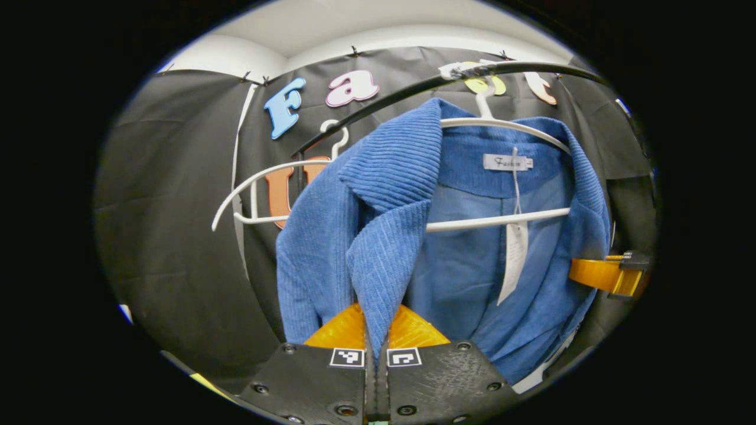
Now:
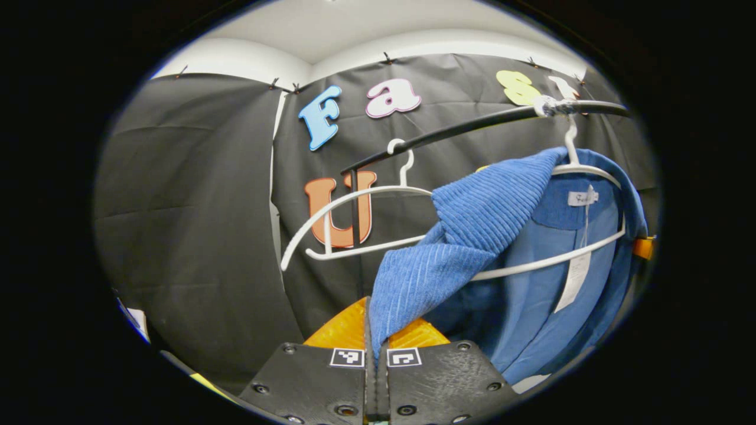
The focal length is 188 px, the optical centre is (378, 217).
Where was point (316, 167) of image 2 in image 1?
[276, 155]
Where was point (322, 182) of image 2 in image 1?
[281, 168]
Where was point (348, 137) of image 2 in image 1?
[308, 126]
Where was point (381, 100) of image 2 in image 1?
[341, 90]
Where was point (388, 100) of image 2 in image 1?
[348, 90]
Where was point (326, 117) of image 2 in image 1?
[288, 107]
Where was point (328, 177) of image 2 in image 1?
[286, 164]
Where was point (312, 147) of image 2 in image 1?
[273, 136]
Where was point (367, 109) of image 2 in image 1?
[327, 99]
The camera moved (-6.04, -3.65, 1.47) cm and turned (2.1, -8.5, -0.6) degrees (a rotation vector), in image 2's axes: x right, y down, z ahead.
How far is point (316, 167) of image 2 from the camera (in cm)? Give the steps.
In image 1: (276, 155)
Lens distortion: too large to triangulate
Depth by eye: about 64.8 cm
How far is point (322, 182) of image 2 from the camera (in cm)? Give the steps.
In image 1: (281, 168)
Lens distortion: too large to triangulate
Depth by eye: about 63.5 cm
